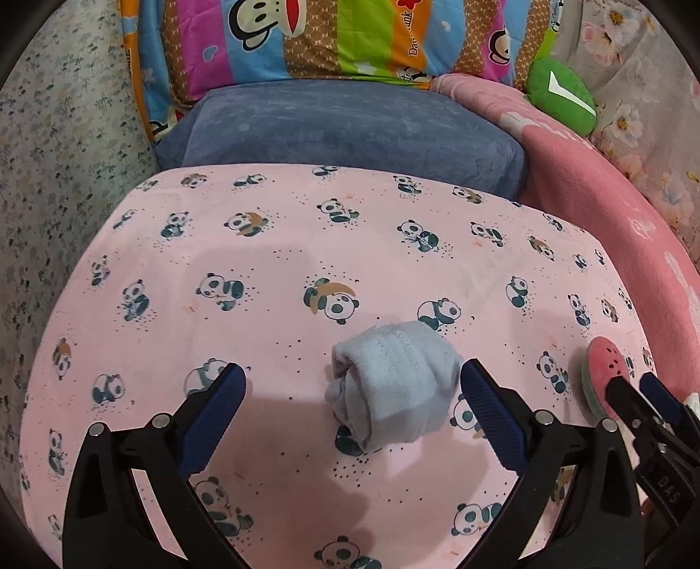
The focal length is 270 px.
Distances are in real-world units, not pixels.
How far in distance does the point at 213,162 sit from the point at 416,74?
718 millimetres

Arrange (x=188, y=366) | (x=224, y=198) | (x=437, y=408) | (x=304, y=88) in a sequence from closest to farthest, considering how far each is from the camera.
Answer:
1. (x=437, y=408)
2. (x=188, y=366)
3. (x=224, y=198)
4. (x=304, y=88)

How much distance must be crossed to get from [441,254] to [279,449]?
0.582 ft

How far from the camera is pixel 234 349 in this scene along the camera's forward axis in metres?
0.145

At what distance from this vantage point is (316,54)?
0.496m

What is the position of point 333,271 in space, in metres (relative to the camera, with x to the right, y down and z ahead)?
(-0.012, -0.009, 0.187)

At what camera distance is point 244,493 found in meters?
0.097

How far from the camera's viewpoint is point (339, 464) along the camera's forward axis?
0.371ft

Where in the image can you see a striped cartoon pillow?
(332,34)

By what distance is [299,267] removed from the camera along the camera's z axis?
0.610 feet

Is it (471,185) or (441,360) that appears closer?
(441,360)

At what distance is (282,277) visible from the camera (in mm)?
179

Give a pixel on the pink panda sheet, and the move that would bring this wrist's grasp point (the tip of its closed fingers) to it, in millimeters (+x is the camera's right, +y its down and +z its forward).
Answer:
[271,254], offset (-58, -57, 61)

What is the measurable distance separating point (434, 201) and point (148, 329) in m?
0.270

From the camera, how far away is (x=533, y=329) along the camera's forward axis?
171 mm

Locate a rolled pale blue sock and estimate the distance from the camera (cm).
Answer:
(391, 385), 9.4 cm

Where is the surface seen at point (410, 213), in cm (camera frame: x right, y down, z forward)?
(5.4, -6.4, 23.3)

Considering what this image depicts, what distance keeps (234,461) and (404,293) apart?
5.81 inches

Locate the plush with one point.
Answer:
(605, 372)

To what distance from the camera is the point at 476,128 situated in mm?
489

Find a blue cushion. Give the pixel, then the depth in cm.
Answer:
(350,131), 36.2 cm

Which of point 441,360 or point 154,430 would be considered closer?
point 154,430
